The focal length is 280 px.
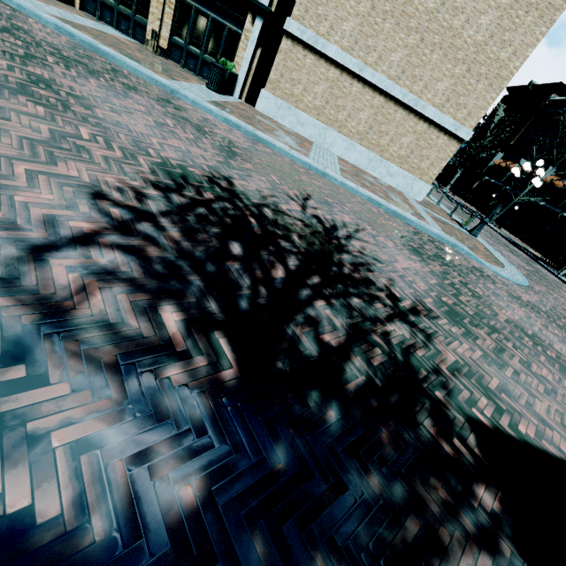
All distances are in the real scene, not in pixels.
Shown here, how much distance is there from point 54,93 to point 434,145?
14230mm

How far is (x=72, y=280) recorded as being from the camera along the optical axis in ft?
6.64

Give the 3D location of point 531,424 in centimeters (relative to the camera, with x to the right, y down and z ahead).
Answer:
(293, 166, 333)

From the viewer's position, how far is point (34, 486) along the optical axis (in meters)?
1.19

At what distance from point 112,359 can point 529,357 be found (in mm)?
6288

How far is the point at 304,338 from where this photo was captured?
2.68m

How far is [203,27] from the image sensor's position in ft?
40.1

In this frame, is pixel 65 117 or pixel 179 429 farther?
pixel 65 117

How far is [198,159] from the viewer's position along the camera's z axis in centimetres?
508

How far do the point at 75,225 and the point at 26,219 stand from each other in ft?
1.05

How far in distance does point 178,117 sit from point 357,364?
6.87 metres

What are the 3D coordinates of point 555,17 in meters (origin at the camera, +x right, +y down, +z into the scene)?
(10.17, -9.90, 10.55)

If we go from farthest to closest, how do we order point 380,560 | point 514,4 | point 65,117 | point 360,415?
point 514,4
point 65,117
point 360,415
point 380,560

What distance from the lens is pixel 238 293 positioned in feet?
9.02

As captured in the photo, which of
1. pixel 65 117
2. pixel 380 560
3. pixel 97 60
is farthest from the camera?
pixel 97 60

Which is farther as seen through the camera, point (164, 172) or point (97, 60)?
point (97, 60)

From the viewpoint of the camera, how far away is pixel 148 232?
112 inches

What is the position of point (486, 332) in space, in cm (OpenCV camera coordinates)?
(357, 86, 496)

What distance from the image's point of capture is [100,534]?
46.2 inches

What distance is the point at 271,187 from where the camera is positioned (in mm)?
5746

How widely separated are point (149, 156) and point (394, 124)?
12505 millimetres

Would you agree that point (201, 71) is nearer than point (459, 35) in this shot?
No

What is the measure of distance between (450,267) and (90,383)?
26.2 ft
